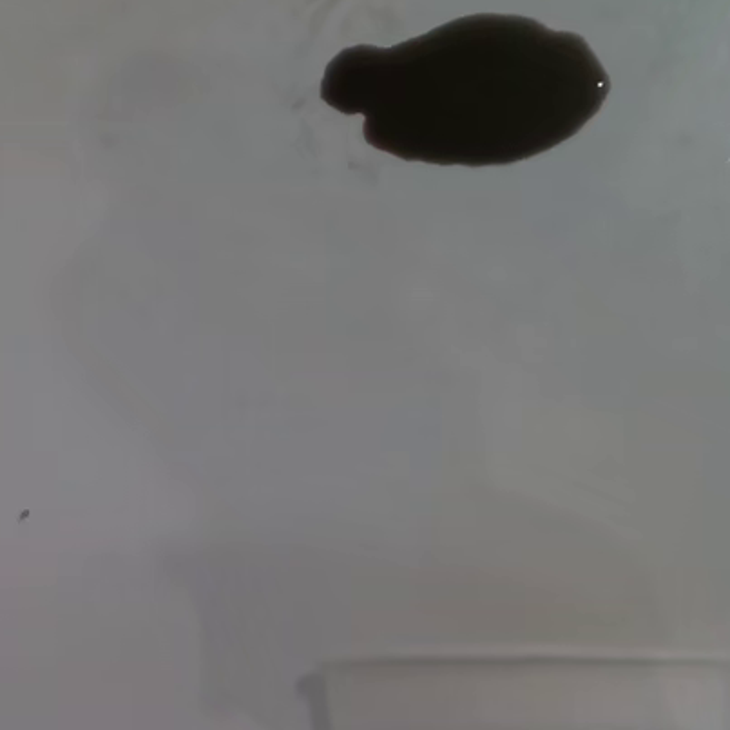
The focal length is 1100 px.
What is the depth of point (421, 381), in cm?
28.4
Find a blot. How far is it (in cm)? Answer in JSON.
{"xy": [464, 87], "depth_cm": 31.0}
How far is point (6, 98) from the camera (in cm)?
35.7
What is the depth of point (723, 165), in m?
0.282
